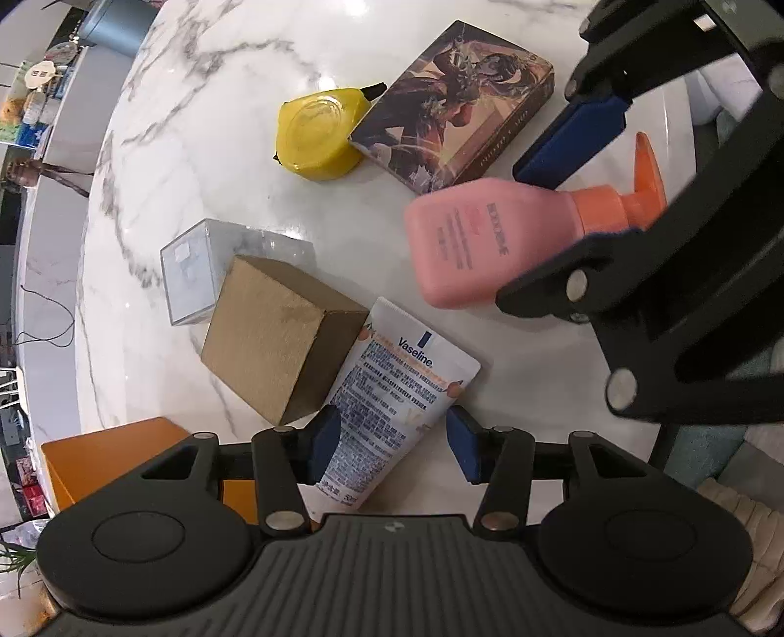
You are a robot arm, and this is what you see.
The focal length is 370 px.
1. What's the depth of the brown cardboard cube at (274, 338) in this frame in centimetres? Round it. Leave out the unit.
14
2. Width of the white Vaseline tube at (392, 397) please. (in centimetres) Round it. Leave out the unit.
5
3. Looking at this photo, is the illustrated flat box at (455, 103) or the yellow tape measure at (318, 134) farther from where the picture was taken?
yellow tape measure
4. What is the distance between the illustrated flat box at (455, 103) and the yellow tape measure at (318, 134), measured point to point in centimetres? Round it. Leave out the unit.
7
